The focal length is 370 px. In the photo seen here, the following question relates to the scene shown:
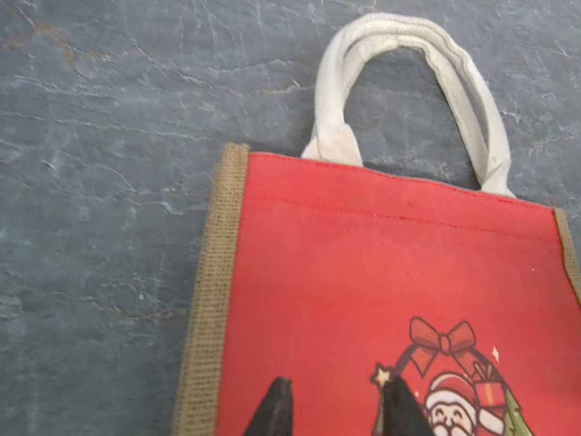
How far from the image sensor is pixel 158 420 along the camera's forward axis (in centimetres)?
18.7

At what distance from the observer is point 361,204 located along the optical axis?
0.21 metres

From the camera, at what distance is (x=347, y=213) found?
212 mm

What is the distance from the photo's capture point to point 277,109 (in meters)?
0.25

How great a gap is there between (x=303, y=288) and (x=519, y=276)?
0.494ft

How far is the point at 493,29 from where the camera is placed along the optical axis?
1.110ft

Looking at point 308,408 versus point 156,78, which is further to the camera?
point 156,78

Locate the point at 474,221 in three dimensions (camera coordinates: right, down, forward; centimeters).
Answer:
(12.3, 0.3, 23.5)

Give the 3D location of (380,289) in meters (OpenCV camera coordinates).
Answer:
(0.051, 0.036, 0.204)

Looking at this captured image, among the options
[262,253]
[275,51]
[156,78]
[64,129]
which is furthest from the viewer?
[275,51]

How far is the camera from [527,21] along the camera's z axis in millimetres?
358

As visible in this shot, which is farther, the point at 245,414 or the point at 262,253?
the point at 262,253

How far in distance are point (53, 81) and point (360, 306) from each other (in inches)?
8.16

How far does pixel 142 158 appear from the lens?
0.22 metres

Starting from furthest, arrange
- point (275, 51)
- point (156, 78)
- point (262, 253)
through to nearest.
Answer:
point (275, 51)
point (156, 78)
point (262, 253)

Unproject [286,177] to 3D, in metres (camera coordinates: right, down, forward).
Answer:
(-0.001, -0.022, 0.210)

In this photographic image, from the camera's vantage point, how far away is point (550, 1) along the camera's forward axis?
1.251 ft

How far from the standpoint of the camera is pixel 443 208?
22.9 centimetres

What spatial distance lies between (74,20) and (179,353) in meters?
0.20

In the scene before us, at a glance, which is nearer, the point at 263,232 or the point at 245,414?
the point at 245,414

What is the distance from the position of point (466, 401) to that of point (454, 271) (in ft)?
0.21

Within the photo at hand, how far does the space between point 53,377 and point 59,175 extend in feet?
0.30

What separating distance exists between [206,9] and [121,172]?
12.8 cm
